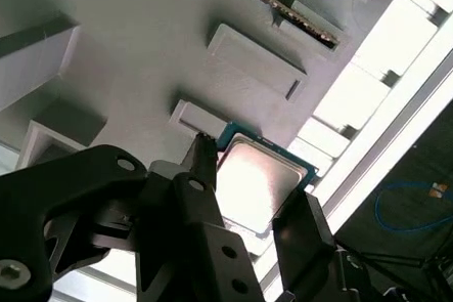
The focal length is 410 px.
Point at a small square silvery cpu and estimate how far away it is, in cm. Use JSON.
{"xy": [259, 173], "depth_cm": 15.5}
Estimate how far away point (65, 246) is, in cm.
10.8
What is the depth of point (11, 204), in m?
0.083
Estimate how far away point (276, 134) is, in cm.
25.8
